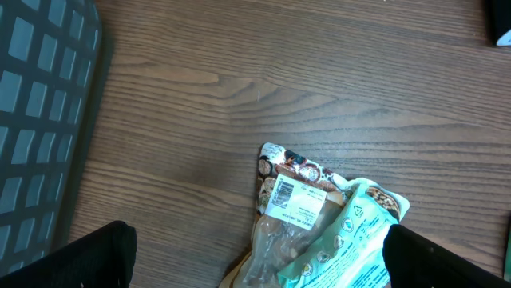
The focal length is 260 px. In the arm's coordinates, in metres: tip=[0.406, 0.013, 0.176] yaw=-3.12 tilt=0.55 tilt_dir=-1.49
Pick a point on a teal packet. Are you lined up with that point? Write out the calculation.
Teal packet: at (341, 262)
Where the gripper would land: (262, 195)
Gap right in the picture ≈ 0.068 m
Gap up in the picture ≈ -0.054 m
Picture right, in the arm's axes = (cos(yaw), sin(yaw)) = (cos(-3.12), sin(-3.12)) = (-1.000, -0.022)
Picture up, in the arm's axes = (-sin(yaw), cos(yaw)) = (0.022, -1.000)
Move = gap right × picture right + gap up × picture up = 0.068 × (-1.000, -0.022) + (-0.054) × (0.022, -1.000) = (-0.069, 0.053) m
New position = tip + move = (0.406, 0.013) + (-0.069, 0.053) = (0.337, 0.066) m
Distance to move = √((-0.069)² + 0.053²) = 0.087 m
Lined up (within 0.02 m)? 0.087 ≥ 0.02, so no
